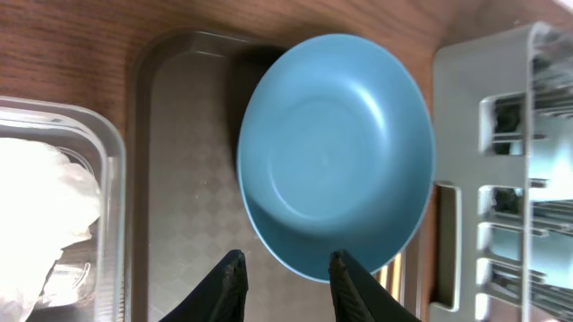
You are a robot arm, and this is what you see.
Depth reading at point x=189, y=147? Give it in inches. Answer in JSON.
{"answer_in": 8.7}
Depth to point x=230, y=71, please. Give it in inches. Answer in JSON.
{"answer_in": 9.3}
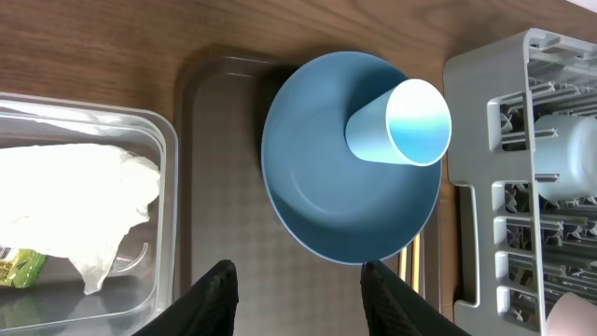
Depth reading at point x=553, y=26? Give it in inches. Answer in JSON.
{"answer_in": 20.2}
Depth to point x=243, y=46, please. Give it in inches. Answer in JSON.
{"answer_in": 11.7}
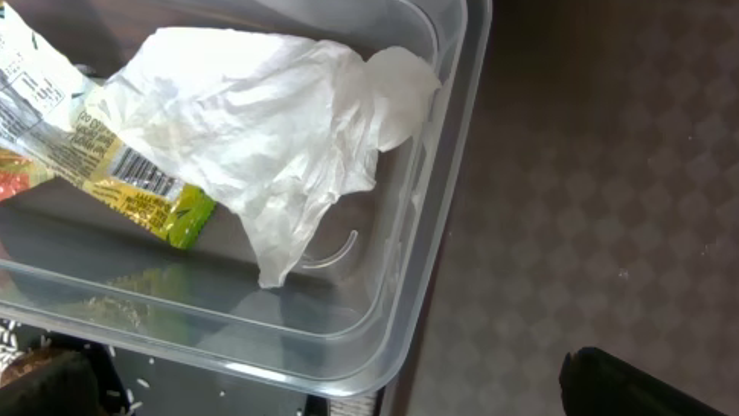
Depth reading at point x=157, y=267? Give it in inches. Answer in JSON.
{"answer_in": 8.7}
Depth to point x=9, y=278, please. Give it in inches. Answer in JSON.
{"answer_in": 6.3}
